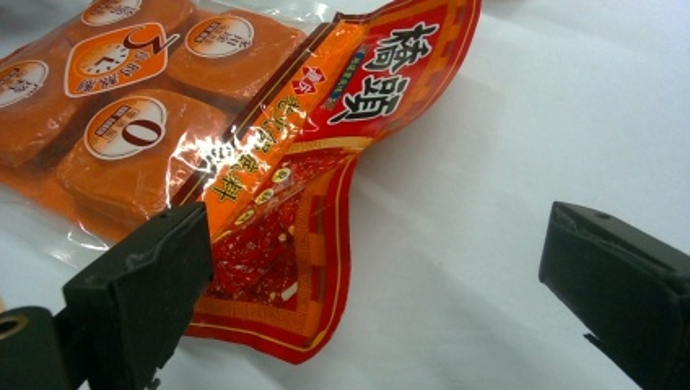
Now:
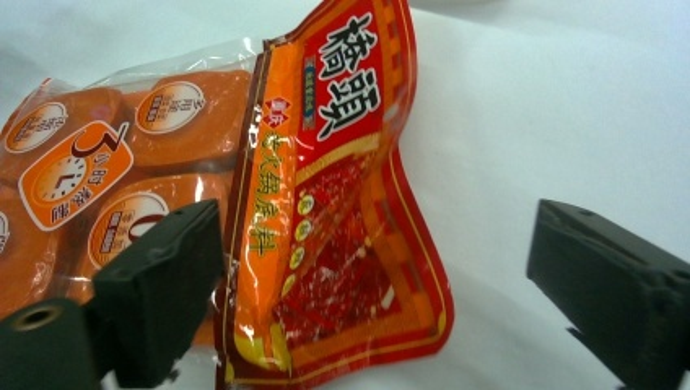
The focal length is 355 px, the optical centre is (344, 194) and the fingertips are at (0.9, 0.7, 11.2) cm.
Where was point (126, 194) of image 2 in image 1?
[142, 94]
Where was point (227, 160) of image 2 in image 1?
[239, 104]
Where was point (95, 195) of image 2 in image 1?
[118, 84]
